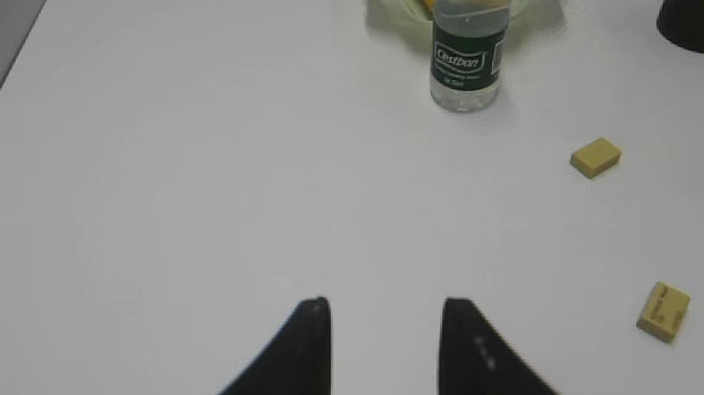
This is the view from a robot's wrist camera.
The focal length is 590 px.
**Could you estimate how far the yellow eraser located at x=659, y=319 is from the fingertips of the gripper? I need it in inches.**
11.8

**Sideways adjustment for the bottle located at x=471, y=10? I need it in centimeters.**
6.9 to the right

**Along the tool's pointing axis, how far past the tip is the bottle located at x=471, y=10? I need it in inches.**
13.8

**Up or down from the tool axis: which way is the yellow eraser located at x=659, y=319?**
down

